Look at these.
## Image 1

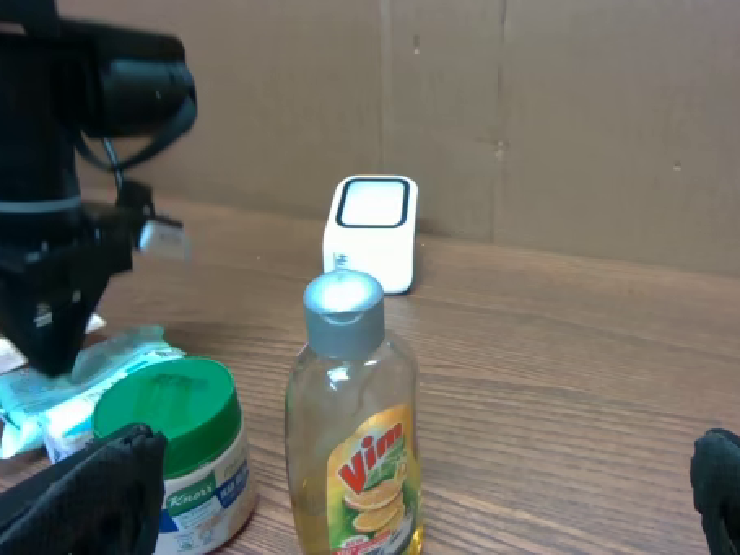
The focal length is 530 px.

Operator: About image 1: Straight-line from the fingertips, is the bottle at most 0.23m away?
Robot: yep
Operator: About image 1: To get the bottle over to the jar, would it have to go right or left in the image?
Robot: left
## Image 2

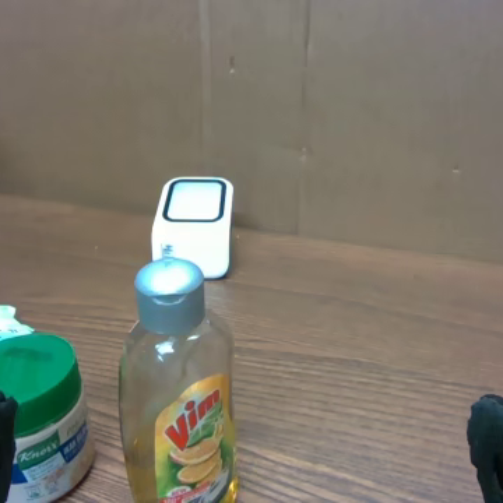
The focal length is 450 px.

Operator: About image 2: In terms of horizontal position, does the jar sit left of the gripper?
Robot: yep
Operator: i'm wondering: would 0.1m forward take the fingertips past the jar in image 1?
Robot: nope
